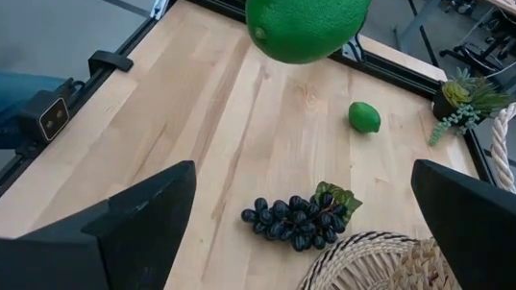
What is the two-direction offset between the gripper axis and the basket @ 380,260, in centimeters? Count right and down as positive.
13.6, 27.6

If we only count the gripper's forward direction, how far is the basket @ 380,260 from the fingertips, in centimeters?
23.3

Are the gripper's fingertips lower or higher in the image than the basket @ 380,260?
higher

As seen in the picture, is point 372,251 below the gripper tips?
yes

